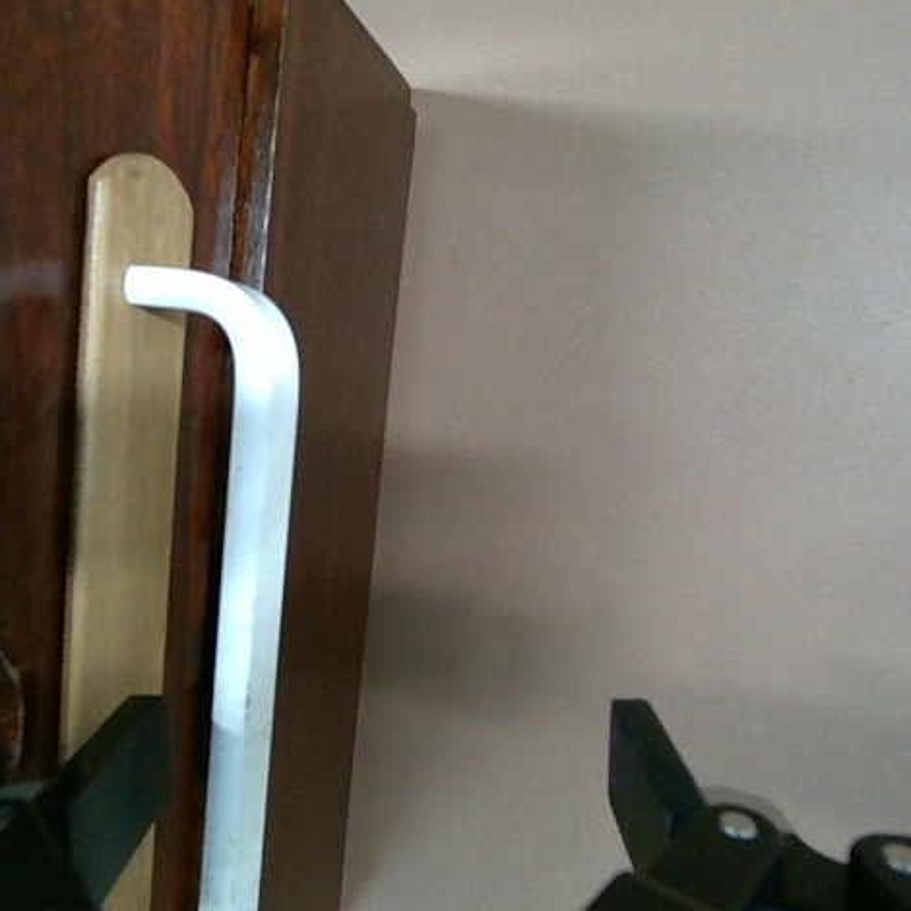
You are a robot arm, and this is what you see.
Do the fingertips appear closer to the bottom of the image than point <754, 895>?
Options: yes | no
no
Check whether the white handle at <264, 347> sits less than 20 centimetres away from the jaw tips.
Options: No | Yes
Yes
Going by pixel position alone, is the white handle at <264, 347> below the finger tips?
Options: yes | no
no
